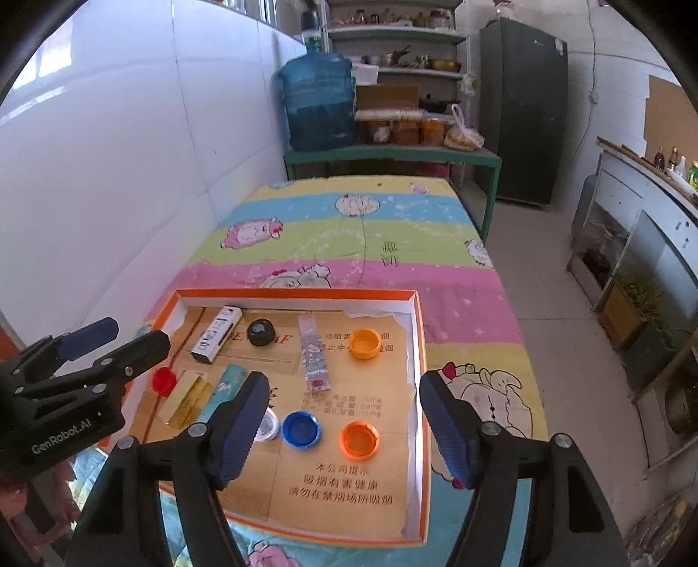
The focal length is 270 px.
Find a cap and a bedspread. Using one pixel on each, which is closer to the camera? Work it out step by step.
Cap: at (261, 332), depth ≈ 26.7 cm
Bedspread: at (371, 235), depth ≈ 40.9 cm
Comparison: 26.7 < 40.9
Answer: cap
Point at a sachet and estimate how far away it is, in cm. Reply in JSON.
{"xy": [315, 359], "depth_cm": 22.6}
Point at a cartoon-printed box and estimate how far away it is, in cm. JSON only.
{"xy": [217, 335], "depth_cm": 26.3}
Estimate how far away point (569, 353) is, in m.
0.762
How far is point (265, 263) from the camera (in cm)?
37.7
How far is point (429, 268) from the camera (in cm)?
34.3
